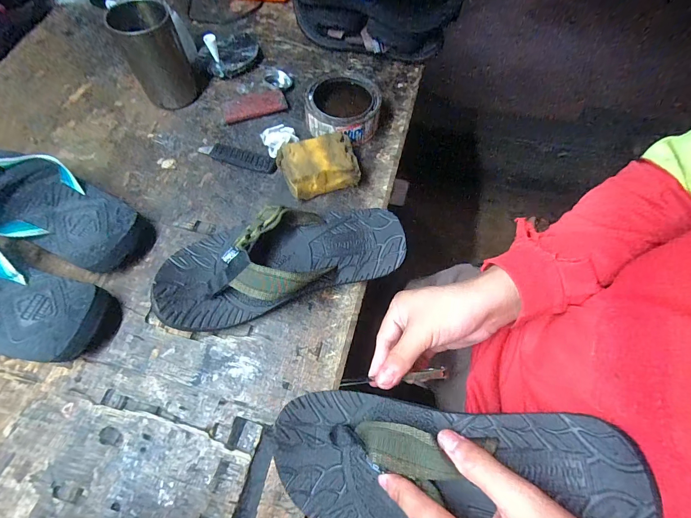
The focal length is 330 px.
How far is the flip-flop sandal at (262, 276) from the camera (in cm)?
35.7
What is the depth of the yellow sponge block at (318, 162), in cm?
42.1
